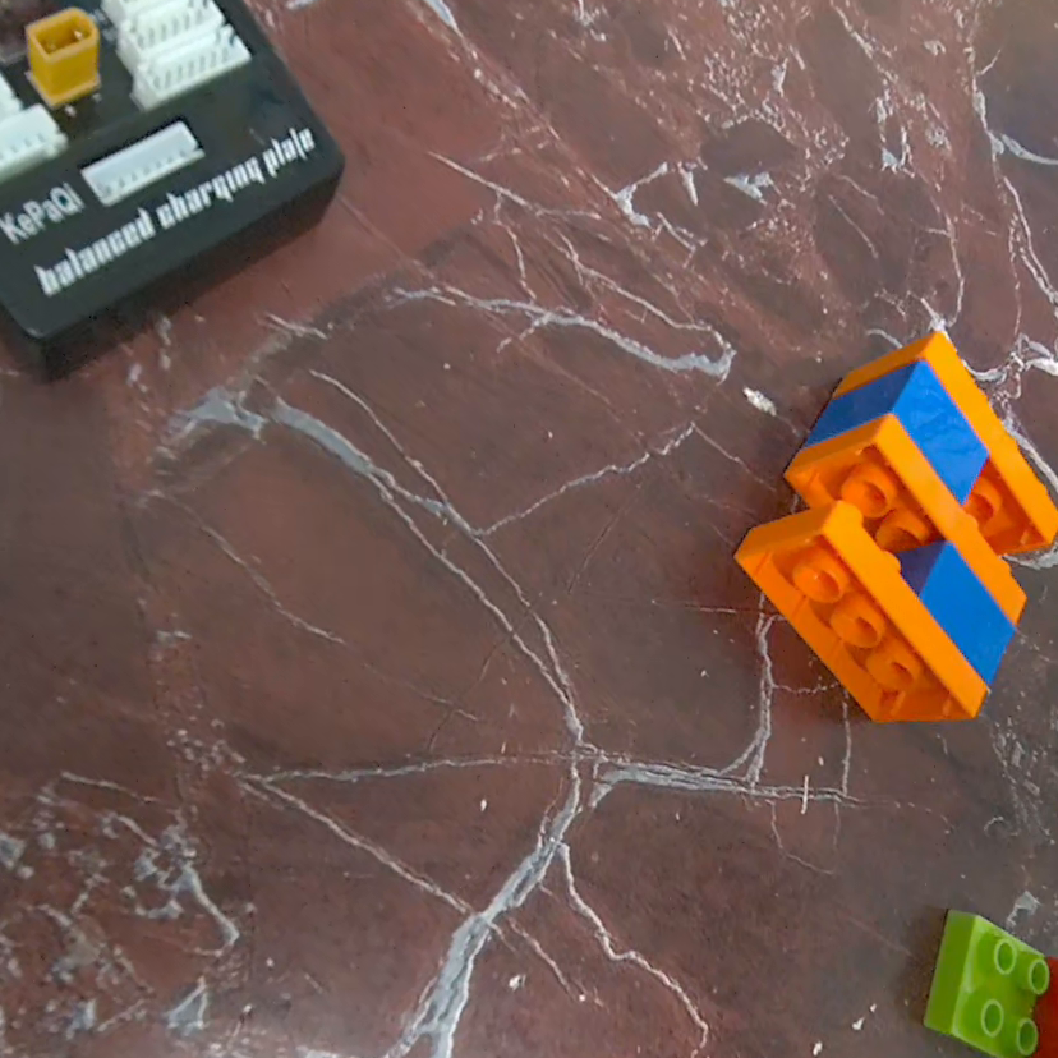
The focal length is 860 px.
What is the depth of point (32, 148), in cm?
13.8
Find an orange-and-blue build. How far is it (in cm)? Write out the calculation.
Pixel: (887, 575)
Opposite edges: (802, 636), (1021, 453)
Span in the image = sqrt((1021 - 802)**2 + (636 - 453)**2) = 285 px
Actual span ~ 7.4 cm
Distance from the camera = focal length * actual span / span in the image = 860 * 7.4 / 285 = 22.3 cm
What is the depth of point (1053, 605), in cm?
28.4
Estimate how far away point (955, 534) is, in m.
0.215
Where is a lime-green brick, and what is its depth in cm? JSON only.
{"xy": [989, 974], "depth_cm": 23.9}
